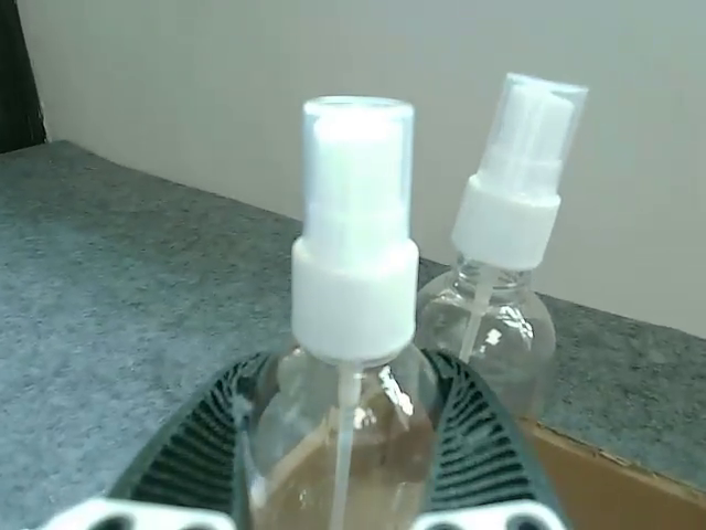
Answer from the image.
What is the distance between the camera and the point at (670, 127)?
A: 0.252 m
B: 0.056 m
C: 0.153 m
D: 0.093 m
A
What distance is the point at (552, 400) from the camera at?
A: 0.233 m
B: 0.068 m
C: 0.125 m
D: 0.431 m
A
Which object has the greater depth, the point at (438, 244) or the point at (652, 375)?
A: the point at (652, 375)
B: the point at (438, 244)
B
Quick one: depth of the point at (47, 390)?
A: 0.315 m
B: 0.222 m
B
